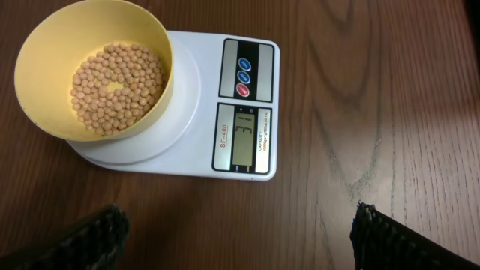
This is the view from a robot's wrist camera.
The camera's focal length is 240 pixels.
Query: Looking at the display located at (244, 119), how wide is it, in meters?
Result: 0.018 m
